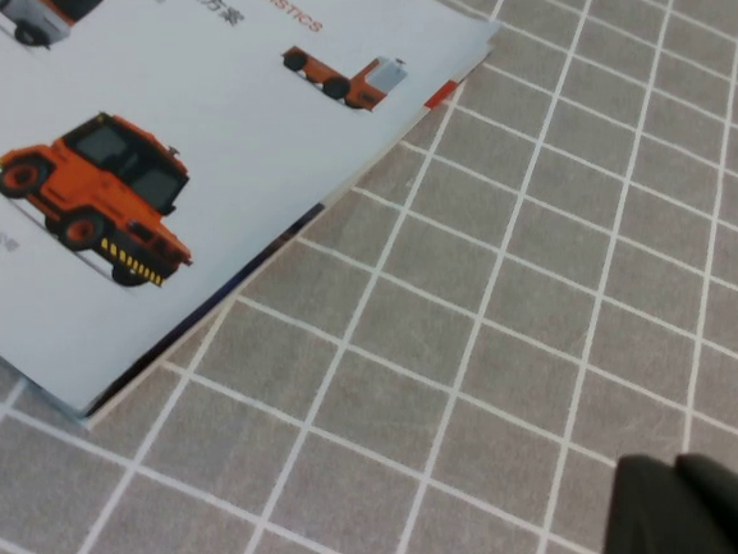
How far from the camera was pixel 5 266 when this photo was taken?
292 millimetres

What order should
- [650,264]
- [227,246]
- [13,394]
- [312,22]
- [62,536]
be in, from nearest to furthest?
[62,536] → [13,394] → [227,246] → [650,264] → [312,22]

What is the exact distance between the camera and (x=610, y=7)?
0.475 m

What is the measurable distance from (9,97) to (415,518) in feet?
0.794

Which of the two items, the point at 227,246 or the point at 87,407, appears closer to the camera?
the point at 87,407

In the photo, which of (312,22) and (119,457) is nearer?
(119,457)

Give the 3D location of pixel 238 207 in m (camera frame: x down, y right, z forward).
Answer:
(-0.029, -0.056, 0.331)

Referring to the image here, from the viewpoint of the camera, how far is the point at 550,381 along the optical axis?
1.054ft

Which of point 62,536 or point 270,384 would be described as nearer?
point 62,536

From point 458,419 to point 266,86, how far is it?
0.182 metres

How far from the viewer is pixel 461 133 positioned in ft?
1.273

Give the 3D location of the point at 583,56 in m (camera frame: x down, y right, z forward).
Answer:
(-0.123, 0.120, 0.443)

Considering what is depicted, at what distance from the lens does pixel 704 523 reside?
9.3cm

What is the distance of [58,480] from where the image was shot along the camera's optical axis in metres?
0.256

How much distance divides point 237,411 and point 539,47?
0.275 metres

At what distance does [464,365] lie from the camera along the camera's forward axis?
12.44 inches

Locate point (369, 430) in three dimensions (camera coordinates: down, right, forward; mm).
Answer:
(58, 0, 291)

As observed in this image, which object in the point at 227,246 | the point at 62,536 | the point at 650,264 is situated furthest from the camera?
the point at 650,264

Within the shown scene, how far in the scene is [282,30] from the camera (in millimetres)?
396

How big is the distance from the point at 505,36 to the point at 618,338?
0.619 ft

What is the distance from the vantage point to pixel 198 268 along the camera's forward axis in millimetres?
311

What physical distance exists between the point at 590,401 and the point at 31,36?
0.293 metres

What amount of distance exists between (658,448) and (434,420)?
0.094 meters
